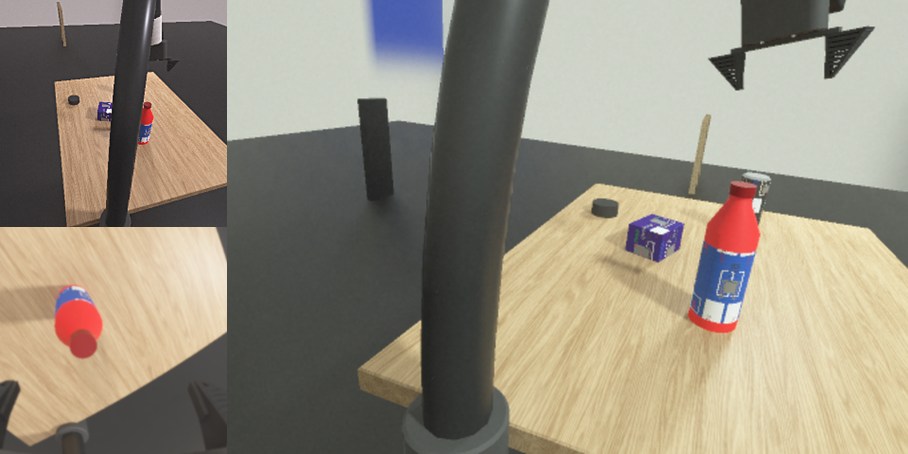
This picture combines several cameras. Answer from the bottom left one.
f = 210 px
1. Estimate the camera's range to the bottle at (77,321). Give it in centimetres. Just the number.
24.1
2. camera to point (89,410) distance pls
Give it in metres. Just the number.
0.515
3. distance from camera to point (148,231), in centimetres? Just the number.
36.4
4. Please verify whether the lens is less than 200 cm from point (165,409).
yes
